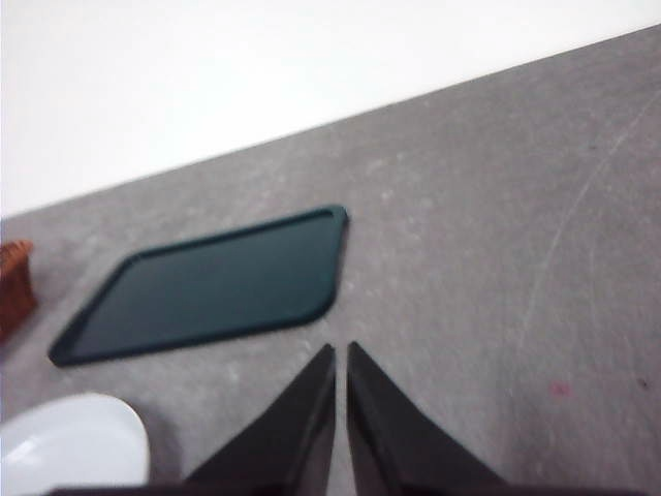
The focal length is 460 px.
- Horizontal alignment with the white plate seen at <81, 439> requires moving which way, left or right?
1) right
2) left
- 2
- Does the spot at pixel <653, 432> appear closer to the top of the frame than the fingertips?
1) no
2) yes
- 1
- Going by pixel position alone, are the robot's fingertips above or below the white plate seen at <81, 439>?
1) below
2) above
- 2
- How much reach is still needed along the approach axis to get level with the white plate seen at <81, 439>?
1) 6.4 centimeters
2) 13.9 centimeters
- 2
